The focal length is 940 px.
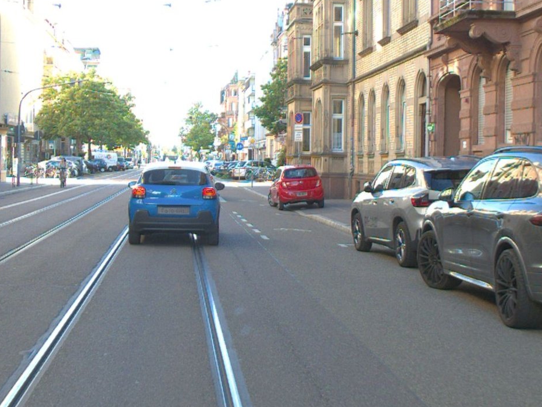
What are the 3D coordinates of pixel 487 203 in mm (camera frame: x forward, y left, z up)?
(10298, -2319, 8)

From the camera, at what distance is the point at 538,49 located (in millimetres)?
18776

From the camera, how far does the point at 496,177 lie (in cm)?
1038

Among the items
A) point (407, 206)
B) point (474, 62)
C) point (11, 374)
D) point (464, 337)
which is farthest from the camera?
point (474, 62)

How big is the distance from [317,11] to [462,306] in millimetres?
31674

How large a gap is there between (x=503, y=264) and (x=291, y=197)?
2306cm

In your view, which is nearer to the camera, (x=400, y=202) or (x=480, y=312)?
(x=480, y=312)

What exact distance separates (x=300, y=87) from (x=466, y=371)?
136ft

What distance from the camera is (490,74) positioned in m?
21.6

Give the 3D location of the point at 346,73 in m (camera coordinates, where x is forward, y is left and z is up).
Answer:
(38.91, -3.11, 5.13)

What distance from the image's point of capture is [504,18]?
1959cm

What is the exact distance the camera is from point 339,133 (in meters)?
39.3

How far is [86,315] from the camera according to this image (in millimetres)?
9362

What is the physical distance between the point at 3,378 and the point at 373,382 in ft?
8.56

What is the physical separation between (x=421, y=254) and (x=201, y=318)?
13.7 ft

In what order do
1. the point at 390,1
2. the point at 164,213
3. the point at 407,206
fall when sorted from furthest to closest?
the point at 390,1 → the point at 164,213 → the point at 407,206

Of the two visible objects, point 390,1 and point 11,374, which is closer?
point 11,374

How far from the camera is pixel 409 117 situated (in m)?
29.3

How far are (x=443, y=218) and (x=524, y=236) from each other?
2614mm

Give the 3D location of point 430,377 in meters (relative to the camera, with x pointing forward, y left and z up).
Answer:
(6.99, -1.15, -1.19)

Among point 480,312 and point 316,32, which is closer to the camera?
point 480,312

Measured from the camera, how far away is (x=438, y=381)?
270 inches

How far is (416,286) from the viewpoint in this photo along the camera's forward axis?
12165 millimetres
